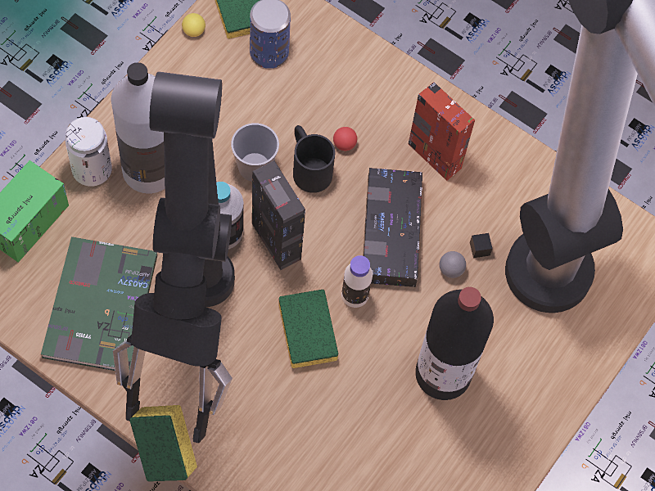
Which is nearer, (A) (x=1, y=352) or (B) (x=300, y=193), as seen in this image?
(B) (x=300, y=193)

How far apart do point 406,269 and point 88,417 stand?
1075mm

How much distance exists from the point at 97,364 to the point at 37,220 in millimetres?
246

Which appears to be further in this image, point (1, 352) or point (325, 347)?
point (1, 352)

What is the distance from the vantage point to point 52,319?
7.811 feet

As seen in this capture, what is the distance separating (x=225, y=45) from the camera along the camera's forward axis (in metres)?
2.618

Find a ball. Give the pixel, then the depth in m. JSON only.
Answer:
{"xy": [345, 138], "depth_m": 2.513}

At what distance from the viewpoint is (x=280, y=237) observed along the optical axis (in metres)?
2.349

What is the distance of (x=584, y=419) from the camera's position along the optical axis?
237.4 centimetres

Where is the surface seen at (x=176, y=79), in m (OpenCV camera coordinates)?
(-0.176, -0.193, 1.794)

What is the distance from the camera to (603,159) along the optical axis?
2092 mm

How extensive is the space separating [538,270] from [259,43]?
23.27 inches

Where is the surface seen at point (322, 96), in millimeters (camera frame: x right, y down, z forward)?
(-8, -249, 2586)

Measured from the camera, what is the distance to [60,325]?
237.8cm

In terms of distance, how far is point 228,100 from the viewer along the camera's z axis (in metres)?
2.575

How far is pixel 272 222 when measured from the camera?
235.0cm

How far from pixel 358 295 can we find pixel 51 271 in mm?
487

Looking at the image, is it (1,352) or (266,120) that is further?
(1,352)

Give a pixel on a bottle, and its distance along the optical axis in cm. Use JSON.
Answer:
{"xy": [357, 282], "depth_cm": 234.9}
